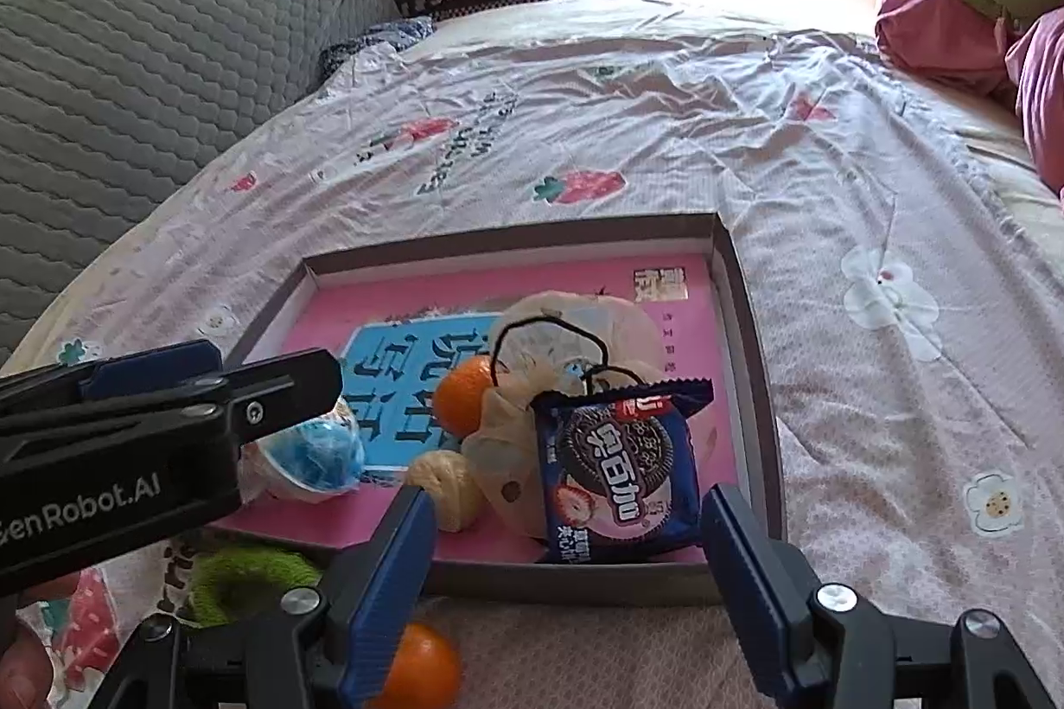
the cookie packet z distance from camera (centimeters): 17.5
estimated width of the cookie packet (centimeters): 5.3
